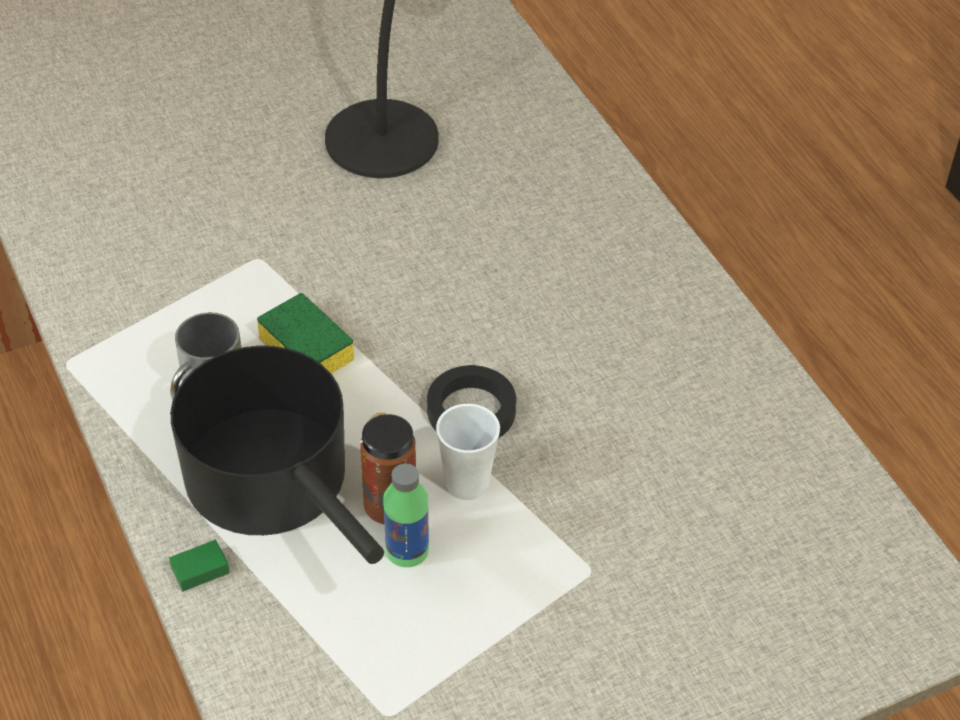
measured depth of the block at (x=199, y=565) (metres) = 1.98
distance the block at (x=199, y=565) to the sponge at (x=306, y=332) (metres) = 0.36
deeper of the point at (x=110, y=530) and the jar at (x=382, y=457) = point at (x=110, y=530)
